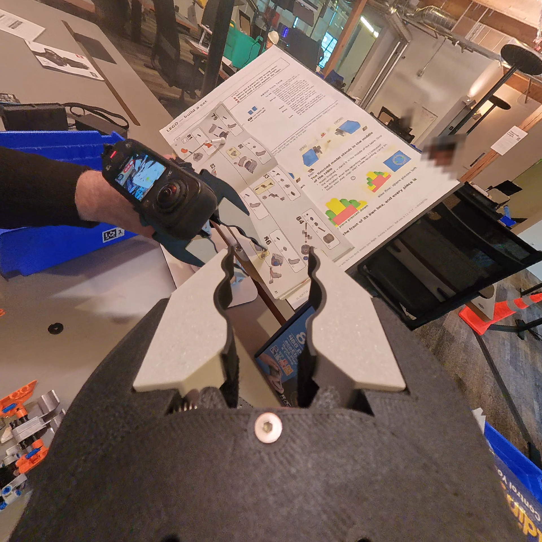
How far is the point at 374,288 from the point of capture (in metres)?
1.42

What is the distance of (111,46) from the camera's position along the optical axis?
112.4cm

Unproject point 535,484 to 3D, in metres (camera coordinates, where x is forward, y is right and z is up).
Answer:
(0.419, 0.487, -0.394)

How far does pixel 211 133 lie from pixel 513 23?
718.1cm

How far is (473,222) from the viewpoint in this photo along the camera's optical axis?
3.136 feet

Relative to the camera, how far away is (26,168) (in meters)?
0.23

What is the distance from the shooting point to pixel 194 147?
0.40m

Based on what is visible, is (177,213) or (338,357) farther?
(177,213)

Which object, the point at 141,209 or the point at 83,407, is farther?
the point at 141,209

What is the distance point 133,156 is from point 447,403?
0.776 ft

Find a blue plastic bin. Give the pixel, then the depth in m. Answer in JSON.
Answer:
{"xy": [44, 240], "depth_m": 0.323}

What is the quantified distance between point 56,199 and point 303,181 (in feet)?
1.01

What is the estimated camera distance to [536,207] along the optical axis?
4729 mm

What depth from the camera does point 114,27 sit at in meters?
3.32

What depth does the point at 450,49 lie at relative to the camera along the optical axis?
494.1cm

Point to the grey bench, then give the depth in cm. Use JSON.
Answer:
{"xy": [88, 308], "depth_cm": 35.8}

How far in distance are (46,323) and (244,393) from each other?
0.31 meters

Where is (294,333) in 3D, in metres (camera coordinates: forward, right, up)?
(0.320, 0.032, -0.088)
